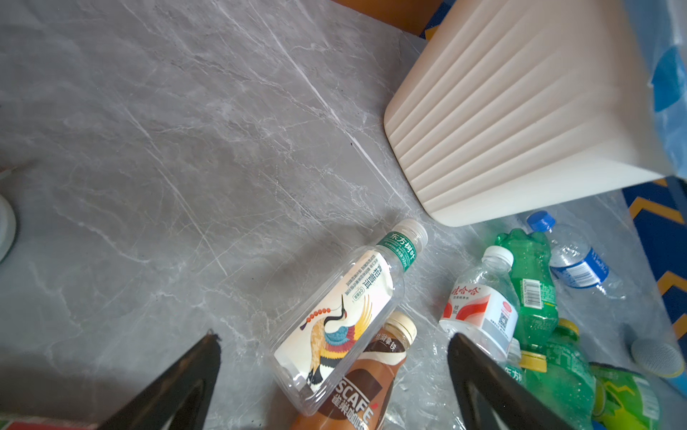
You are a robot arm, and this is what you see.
- Which appears later when sweeping across the photo from left to right, the lime-green bottle at (x=530, y=275) or the brown coffee bottle at (x=354, y=408)?
- The lime-green bottle
- Suppose the photo fades out column by column, beginning on the right. Is the lime-green bottle at (x=530, y=275) gone before the middle of the picture?
- Yes
